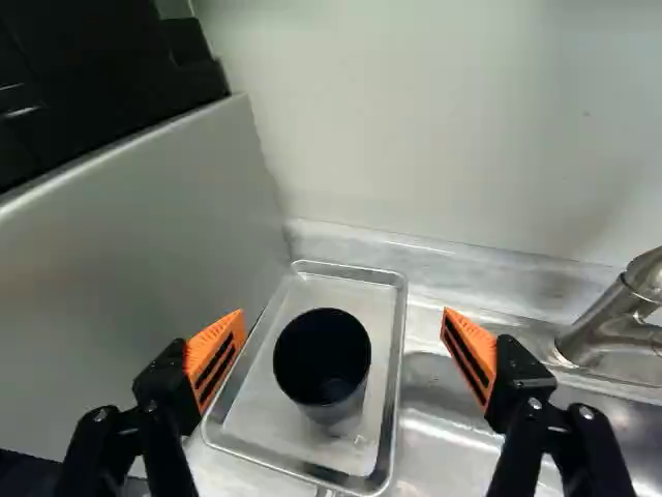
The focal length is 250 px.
i need the depth for the surface at column 531, row 462
Give it in cm.
=> I'd say 8.3 centimetres.
When you look at this photo, can you tell me which of the two, the surface at column 483, row 458 or the surface at column 342, row 177, is positioned farther away from the camera that took it?
=> The surface at column 342, row 177 is farther.
I'd like the distance from the camera to the surface at column 392, row 332. Give it in cm.
=> 40.3 centimetres, roughly.
For this image, is the surface at column 471, row 405 less than 60 centimetres away from the camera? (yes/no)
=> yes
is the surface at column 486, row 212 closer than 30 centimetres to the camera
(yes/no)
=> no
